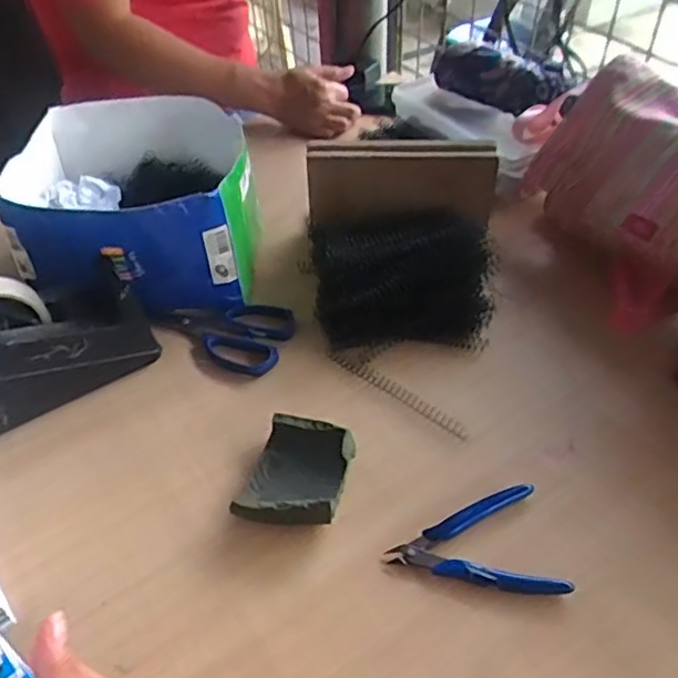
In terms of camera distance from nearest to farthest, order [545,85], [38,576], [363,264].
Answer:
[38,576] < [363,264] < [545,85]

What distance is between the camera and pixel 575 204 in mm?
716

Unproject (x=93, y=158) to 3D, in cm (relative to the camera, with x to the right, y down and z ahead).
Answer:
(-27.3, -20.1, 73.2)

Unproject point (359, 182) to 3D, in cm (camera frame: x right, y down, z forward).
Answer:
(2.2, -17.1, 71.7)

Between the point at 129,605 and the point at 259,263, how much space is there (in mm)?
396

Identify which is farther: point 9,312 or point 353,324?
point 353,324

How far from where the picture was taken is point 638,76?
62.3 centimetres

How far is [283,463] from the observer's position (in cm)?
52.5

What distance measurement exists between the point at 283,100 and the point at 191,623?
2.294 ft

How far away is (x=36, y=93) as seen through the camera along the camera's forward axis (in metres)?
2.184

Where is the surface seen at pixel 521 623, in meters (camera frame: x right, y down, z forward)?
(0.125, 0.195, 0.450)

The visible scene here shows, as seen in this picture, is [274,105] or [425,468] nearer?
[425,468]

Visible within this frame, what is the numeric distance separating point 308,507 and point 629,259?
0.471 metres

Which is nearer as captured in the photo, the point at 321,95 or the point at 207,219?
the point at 207,219

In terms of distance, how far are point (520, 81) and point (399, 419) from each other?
470mm

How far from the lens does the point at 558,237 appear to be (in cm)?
78.1

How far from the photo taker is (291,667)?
42.9cm

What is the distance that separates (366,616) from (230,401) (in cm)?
22.3

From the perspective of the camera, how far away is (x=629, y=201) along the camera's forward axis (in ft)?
2.086

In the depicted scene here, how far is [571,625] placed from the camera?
454 mm

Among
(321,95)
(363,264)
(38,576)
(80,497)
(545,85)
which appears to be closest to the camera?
(38,576)

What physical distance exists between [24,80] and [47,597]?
7.024ft

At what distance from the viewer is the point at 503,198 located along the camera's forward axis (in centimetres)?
82.8
